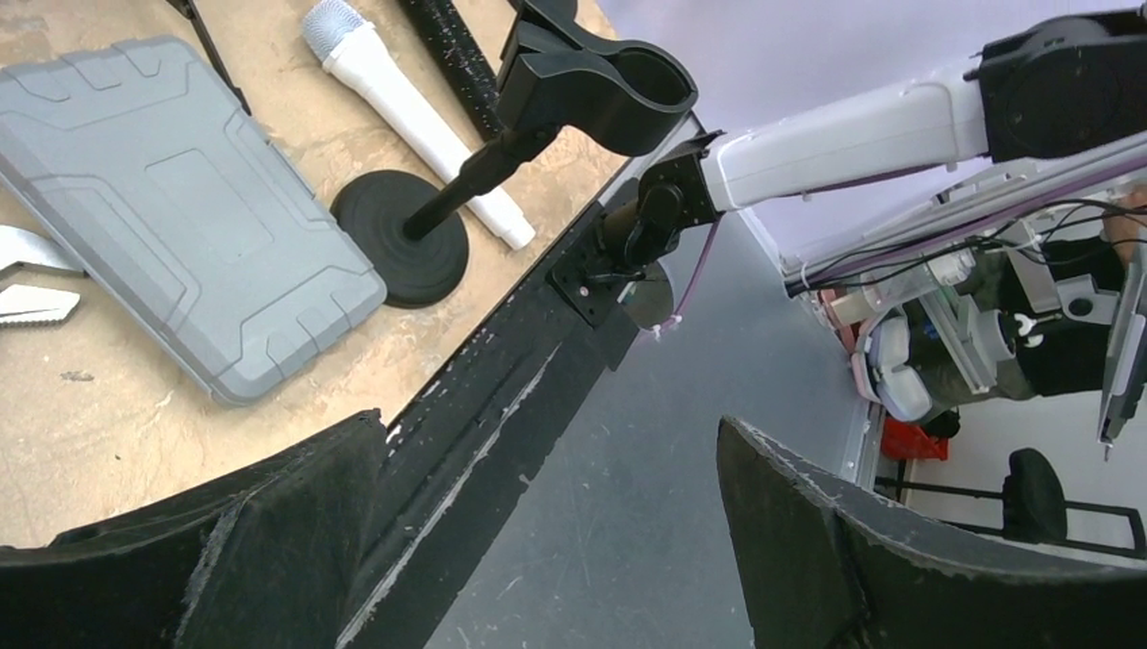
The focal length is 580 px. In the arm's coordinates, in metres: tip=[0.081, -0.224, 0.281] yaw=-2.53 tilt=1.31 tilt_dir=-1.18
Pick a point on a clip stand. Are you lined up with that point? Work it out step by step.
Clip stand: at (610, 88)
Where the gripper would land, going straight down: (273, 503)
Gap right in the image ≈ 0.058 m
Gap up in the image ≈ 0.179 m
Image right, in the arm's axes = (cos(yaw), sin(yaw)) = (cos(-2.53), sin(-2.53)) = (-0.819, -0.574)
Image up, in the arm's axes = (-sin(yaw), cos(yaw)) = (0.574, -0.819)
Move = gap right × image right + gap up × image up = 0.058 × (-0.819, -0.574) + 0.179 × (0.574, -0.819) = (0.055, -0.180) m
Target = tip + move = (0.081, -0.224) + (0.055, -0.180) = (0.136, -0.404) m
Length of the move = √(0.055² + (-0.180)²) = 0.188 m
Lined up (within 0.02 m)? 0.188 ≥ 0.02, so no
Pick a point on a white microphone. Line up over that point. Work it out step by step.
White microphone: at (340, 37)
Where the gripper would land, going straight down: (273, 503)
Gap right in the image ≈ -0.028 m, ignoring height (the point only appears right of the landing spot because of the viewpoint)
Gap up in the image ≈ 0.312 m
Image right, in the arm's axes = (cos(yaw), sin(yaw)) = (cos(-2.53), sin(-2.53)) = (-0.819, -0.574)
Image up, in the arm's axes = (-sin(yaw), cos(yaw)) = (0.574, -0.819)
Move = gap right × image right + gap up × image up = -0.028 × (-0.819, -0.574) + 0.312 × (0.574, -0.819) = (0.202, -0.239) m
Target = tip + move = (0.081, -0.224) + (0.202, -0.239) = (0.283, -0.463) m
Length of the move = √(0.202² + (-0.239)²) = 0.313 m
Lined up before the move (within 0.02 m)? 0.313 ≥ 0.02, so no
